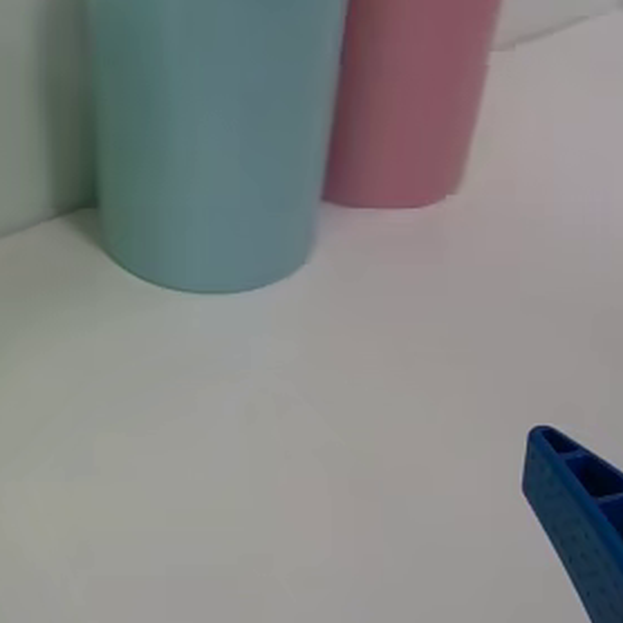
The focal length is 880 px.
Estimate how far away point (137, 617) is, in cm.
37.8
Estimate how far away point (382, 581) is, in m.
0.392
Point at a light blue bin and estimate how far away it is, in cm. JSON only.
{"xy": [216, 45], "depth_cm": 47.1}
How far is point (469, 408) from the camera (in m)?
0.484
